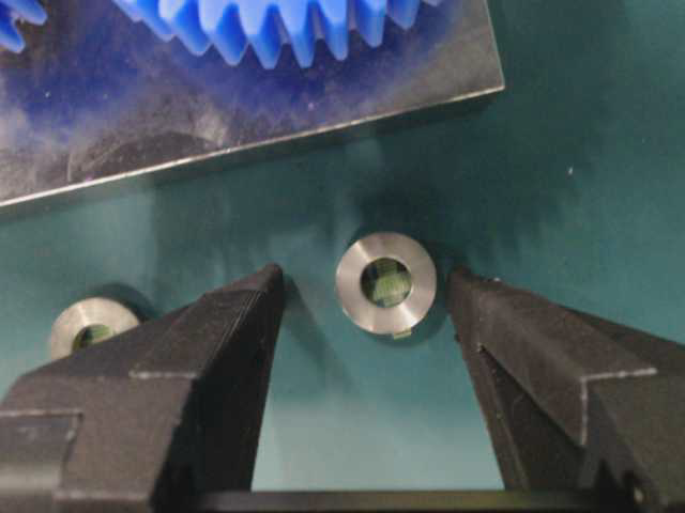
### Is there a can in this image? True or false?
False.

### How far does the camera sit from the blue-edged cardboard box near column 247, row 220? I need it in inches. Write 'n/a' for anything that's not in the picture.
n/a

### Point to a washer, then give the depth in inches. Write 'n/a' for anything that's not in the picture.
column 385, row 282, 6.7 inches

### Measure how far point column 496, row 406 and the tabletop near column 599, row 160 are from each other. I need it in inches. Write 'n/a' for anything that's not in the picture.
About 2.8 inches, straight-line.

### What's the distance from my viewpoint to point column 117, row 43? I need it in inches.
Looks like 5.7 inches.

